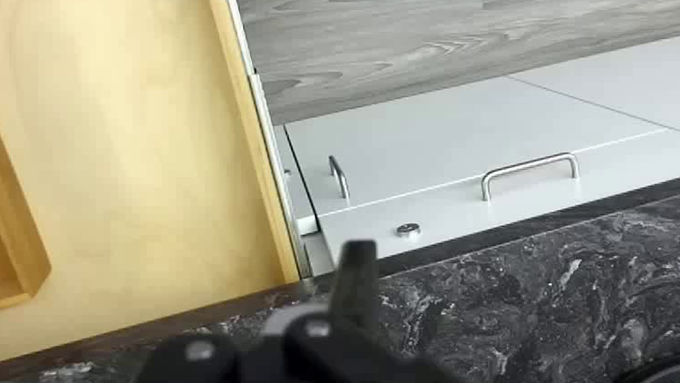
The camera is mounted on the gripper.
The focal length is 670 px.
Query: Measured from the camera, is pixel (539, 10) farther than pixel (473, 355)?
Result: yes
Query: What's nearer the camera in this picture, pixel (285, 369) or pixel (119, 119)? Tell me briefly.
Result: Pixel (285, 369).
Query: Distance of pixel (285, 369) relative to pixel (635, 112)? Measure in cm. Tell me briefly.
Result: Just about 89.4 cm.
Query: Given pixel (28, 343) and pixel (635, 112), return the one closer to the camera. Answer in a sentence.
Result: Pixel (28, 343) is closest.
